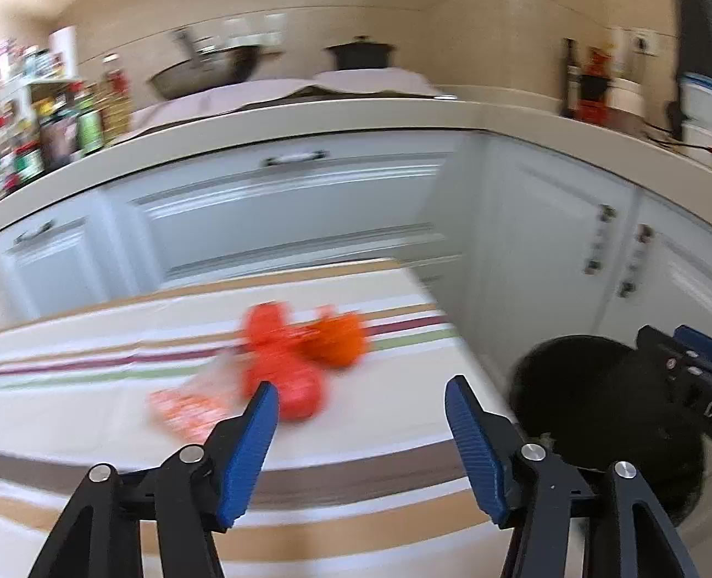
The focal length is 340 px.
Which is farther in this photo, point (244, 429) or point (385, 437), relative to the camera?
point (385, 437)

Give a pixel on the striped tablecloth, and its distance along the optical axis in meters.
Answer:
(81, 373), 0.244 meters

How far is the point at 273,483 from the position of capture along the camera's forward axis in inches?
6.79

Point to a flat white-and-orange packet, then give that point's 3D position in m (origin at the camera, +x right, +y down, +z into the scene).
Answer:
(187, 411), at (-0.116, 0.083, 0.198)

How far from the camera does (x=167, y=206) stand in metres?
0.566

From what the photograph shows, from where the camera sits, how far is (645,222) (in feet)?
1.108

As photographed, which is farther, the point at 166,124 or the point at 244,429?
the point at 166,124

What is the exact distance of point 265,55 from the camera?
2.899 feet

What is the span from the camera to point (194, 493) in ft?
0.200

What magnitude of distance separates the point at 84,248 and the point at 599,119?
129.1cm

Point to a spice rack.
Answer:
(38, 116)

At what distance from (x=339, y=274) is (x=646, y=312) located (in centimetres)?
44.9

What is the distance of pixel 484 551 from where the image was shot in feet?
0.417

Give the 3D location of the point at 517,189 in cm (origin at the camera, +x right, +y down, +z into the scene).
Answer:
(32.5, -20.6, 60.8)

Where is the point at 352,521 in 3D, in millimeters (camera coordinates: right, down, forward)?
(-2, 126, 151)

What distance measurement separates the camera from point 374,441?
0.196m

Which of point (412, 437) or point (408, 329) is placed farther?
point (408, 329)

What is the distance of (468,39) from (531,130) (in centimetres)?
48.9

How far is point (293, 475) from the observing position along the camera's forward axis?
0.177 metres

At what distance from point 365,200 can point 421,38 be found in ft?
2.644
